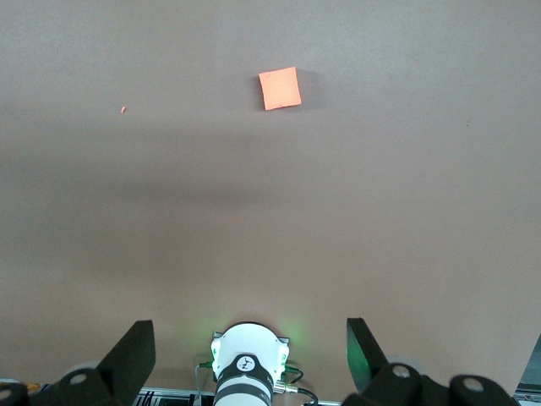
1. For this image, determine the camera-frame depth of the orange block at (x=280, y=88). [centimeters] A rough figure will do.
I'd say 55 cm.
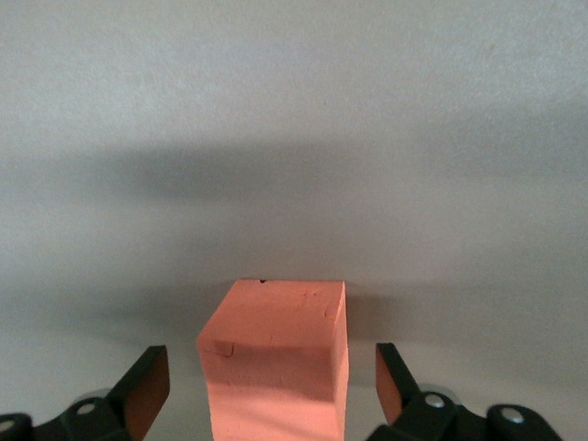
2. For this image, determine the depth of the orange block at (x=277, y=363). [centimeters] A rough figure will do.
I'd say 14 cm.
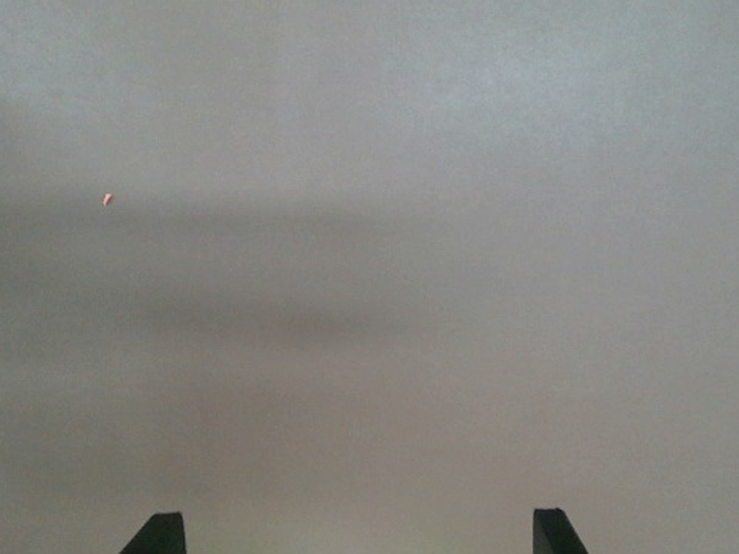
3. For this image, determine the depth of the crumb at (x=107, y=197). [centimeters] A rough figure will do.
I'd say 62 cm.
